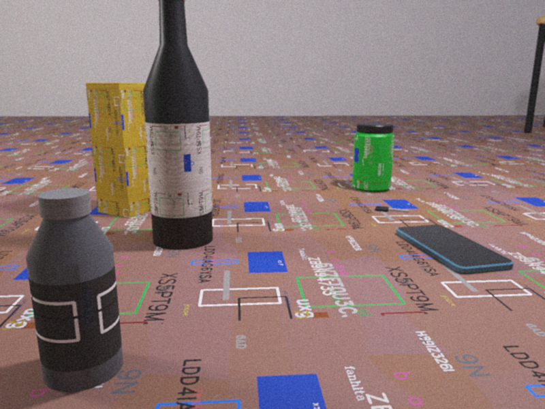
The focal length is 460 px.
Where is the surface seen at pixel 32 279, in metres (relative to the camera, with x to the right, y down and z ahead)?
(-0.148, 0.046, 0.281)

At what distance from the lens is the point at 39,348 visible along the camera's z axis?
296mm

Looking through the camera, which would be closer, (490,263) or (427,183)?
(490,263)

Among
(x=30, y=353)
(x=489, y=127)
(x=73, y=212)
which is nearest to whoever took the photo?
(x=73, y=212)

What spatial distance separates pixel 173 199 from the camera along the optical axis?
53.3 cm

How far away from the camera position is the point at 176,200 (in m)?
0.53

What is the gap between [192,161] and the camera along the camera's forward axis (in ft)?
1.73

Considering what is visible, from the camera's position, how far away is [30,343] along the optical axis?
349 millimetres

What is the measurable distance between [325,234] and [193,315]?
26.3cm

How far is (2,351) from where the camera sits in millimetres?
339

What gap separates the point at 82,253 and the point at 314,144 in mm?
1307

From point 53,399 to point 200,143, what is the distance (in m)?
0.32

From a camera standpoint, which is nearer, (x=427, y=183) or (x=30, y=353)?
(x=30, y=353)

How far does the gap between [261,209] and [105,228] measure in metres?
0.24

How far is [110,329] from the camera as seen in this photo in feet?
0.99

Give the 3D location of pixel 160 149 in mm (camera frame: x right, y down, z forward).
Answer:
(-128, -63, 521)

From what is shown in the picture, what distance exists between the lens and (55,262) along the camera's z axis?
0.896 ft
